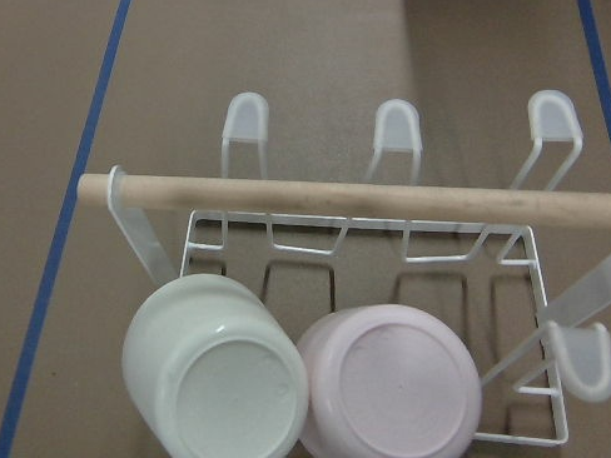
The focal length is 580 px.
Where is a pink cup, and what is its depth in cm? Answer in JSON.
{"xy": [386, 384], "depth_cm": 20.2}
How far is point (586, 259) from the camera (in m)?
0.379
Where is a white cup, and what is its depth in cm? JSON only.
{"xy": [217, 384], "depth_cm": 20.3}
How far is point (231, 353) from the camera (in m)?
0.207
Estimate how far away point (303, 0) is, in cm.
51.8
